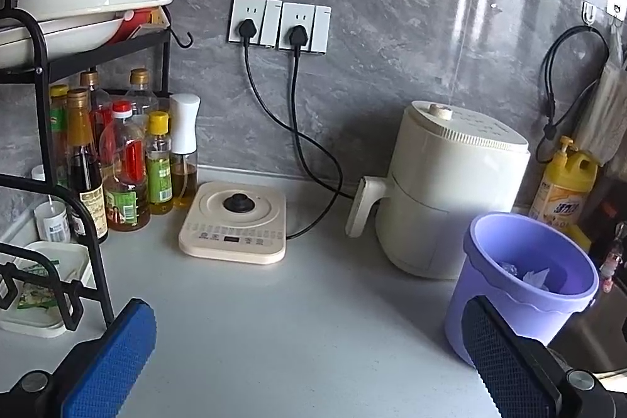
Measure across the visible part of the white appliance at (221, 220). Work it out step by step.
Actual size: about 16.9 cm
Edge pixels: (186, 217), (285, 228)
Size in the image = sqrt((285 - 186)^2 + (228 - 217)^2) = 100 px
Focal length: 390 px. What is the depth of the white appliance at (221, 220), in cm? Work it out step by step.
Distance = focal length * actual size / size in the image = 390 * 16.9 / 100 = 65.9 cm
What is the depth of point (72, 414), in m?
0.062
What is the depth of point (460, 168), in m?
0.522
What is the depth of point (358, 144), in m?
0.754
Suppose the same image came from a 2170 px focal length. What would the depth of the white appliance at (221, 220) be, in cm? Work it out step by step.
Distance = focal length * actual size / size in the image = 2170 * 16.9 / 100 = 366.7 cm
